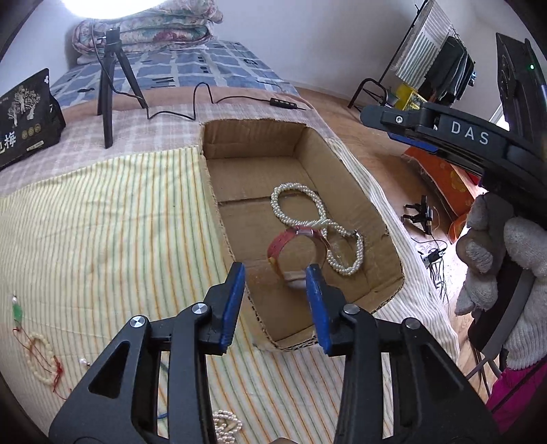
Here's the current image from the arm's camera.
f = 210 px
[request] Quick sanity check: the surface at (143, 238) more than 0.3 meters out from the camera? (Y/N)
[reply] N.
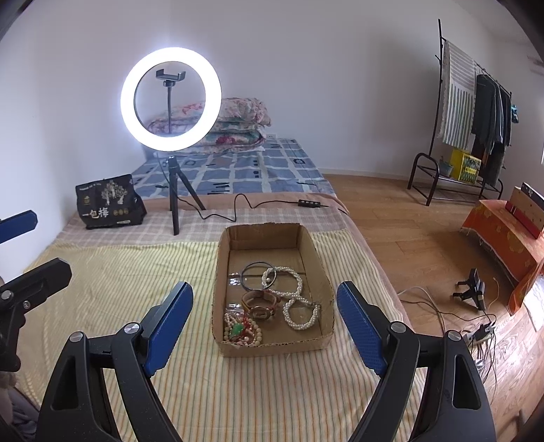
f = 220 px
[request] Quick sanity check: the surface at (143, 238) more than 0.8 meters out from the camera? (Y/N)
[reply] N.
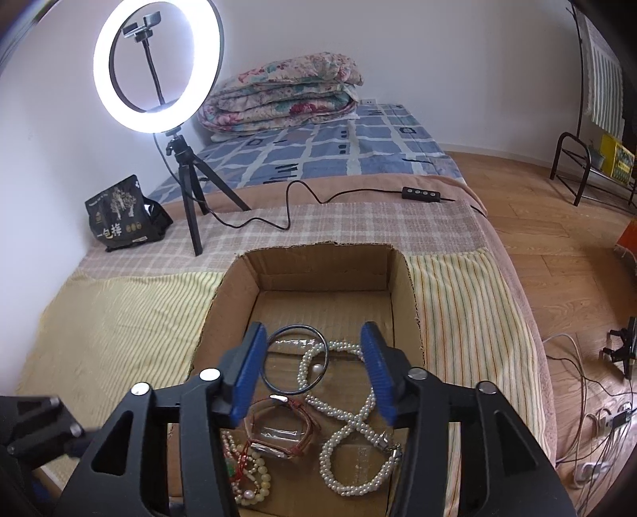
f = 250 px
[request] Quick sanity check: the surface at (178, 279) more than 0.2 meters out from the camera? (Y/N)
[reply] Y.
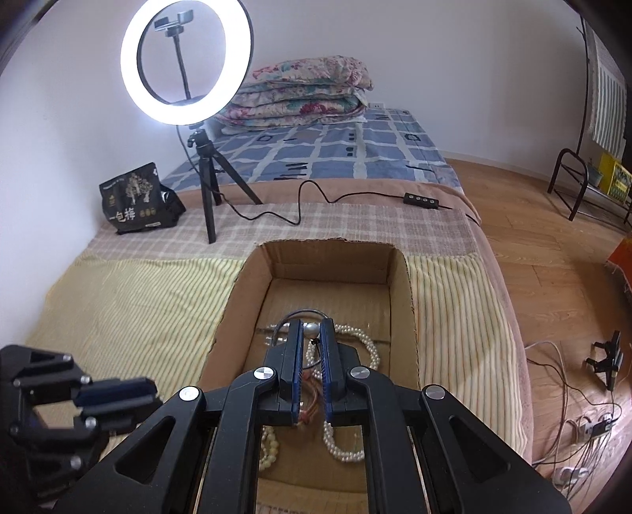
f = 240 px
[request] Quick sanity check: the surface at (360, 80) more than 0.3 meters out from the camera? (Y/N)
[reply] Y.
